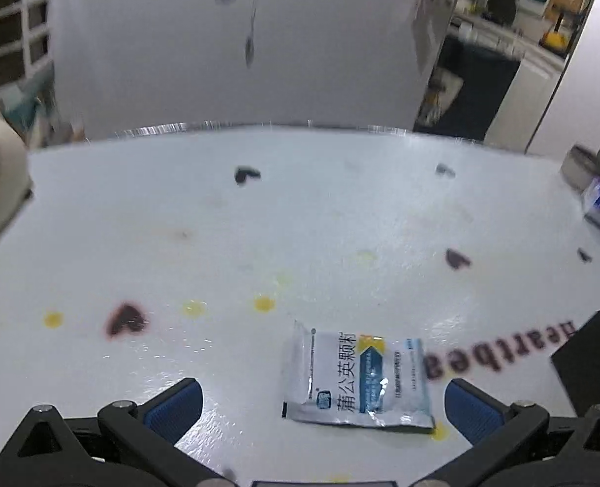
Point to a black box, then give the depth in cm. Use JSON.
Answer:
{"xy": [592, 379], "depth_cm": 20.8}

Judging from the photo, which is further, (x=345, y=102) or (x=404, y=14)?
(x=345, y=102)

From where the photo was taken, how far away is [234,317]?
25.1 centimetres

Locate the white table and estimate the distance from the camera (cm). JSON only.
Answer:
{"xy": [373, 213], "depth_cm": 36.1}

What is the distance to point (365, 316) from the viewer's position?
0.27m

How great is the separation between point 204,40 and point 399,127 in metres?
0.71

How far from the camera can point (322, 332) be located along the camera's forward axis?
0.24 metres

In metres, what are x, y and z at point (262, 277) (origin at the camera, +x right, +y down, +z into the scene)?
(-0.029, 0.026, 0.280)

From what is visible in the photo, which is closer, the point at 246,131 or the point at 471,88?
the point at 246,131

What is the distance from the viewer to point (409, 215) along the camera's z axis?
1.208 feet

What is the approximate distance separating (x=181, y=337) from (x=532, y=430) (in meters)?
0.21

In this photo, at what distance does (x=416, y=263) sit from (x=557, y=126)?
194.4 centimetres

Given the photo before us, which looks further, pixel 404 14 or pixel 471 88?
pixel 471 88

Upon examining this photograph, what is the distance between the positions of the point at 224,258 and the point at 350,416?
0.510 ft

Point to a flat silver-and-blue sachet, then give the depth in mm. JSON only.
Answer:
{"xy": [356, 382], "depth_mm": 220}

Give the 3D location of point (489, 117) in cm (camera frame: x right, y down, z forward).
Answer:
(75.5, -54.4, 130.2)

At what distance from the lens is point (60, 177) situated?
34.4 cm

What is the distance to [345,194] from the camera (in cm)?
37.6

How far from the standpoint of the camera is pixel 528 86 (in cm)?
175.0

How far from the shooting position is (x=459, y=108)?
4.041 feet
